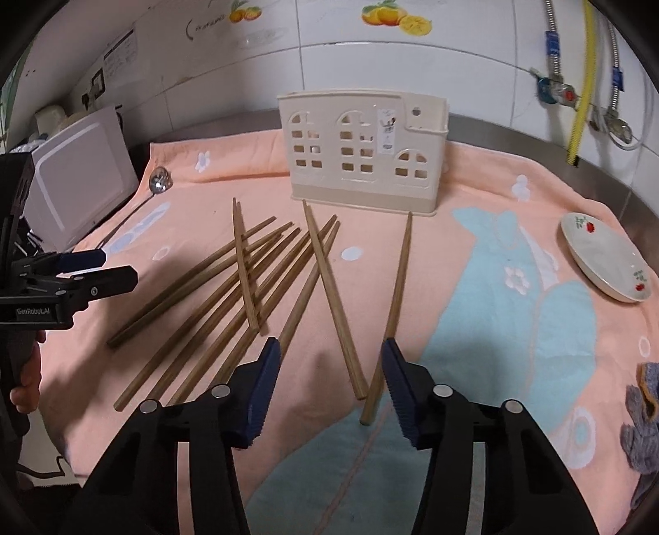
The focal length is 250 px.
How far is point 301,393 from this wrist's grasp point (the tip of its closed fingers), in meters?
0.045

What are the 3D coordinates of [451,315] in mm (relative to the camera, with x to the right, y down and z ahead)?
(98, 28, 184)

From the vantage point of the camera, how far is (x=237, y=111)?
1.221 ft

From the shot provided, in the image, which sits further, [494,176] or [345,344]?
[494,176]

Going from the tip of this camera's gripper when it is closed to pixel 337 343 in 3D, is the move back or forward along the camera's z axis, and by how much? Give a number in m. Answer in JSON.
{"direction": "forward", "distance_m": 0.046}

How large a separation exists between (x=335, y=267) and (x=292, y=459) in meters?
0.163

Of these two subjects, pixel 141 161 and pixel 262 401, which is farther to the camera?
pixel 141 161

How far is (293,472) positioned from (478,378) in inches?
5.24

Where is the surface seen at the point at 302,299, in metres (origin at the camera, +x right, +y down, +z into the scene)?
(-0.021, 0.016, 0.203)

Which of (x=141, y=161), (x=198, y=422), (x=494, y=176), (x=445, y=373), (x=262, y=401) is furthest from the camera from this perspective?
(x=141, y=161)

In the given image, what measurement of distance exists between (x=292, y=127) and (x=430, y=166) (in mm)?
165

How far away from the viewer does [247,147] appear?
0.376 metres

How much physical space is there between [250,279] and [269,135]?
272 mm

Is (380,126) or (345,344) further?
(380,126)

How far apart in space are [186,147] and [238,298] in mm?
410

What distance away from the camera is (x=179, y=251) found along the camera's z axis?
0.269 m

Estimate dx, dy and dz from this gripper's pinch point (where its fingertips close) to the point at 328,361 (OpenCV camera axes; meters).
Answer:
(-0.001, 0.018, 0.036)

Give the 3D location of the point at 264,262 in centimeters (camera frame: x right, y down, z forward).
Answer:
(-6.2, -1.7, 23.9)

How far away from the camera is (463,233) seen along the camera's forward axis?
26.0cm

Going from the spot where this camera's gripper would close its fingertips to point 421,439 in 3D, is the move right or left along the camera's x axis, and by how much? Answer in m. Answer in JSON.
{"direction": "right", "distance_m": 0.027}

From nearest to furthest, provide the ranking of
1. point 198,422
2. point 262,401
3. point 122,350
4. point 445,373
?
1. point 198,422
2. point 262,401
3. point 445,373
4. point 122,350

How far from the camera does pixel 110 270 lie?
0.123 m

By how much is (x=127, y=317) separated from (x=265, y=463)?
7.94 inches

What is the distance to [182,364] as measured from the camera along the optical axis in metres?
0.164

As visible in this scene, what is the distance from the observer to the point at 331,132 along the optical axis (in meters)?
0.246

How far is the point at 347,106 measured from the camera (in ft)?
0.712

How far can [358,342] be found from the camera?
0.175 metres
